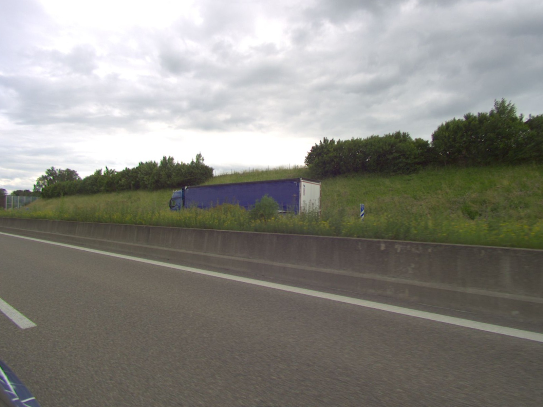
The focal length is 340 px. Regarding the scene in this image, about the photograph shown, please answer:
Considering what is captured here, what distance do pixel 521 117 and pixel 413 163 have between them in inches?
429

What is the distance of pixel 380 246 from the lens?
227 inches

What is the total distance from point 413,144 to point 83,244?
122ft

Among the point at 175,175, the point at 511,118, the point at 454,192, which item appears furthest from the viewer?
the point at 175,175

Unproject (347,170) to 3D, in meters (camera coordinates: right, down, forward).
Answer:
(10.44, -4.35, 46.52)

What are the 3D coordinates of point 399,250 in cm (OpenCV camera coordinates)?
(209, 75, 554)

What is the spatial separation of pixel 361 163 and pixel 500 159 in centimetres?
1506

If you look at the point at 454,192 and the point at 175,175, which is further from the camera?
the point at 175,175

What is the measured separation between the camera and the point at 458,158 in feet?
121

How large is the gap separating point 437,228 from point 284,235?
9.54ft

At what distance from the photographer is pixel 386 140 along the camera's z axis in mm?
43103

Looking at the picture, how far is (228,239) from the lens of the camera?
824 centimetres

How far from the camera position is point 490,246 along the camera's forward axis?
189 inches

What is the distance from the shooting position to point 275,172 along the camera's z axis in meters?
59.6

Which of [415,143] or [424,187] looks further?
[415,143]

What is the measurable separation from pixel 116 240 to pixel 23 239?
9200mm

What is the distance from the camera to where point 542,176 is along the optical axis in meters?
30.0

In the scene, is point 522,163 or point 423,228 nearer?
point 423,228

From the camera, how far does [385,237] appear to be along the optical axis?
6427 millimetres

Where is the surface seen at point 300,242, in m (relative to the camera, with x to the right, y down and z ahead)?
(0.58, 0.76, 6.84)

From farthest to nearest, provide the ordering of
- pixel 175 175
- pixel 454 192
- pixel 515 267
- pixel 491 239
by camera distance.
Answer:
pixel 175 175 → pixel 454 192 → pixel 491 239 → pixel 515 267

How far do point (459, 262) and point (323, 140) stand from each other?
47.7 m

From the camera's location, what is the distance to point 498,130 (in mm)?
34246
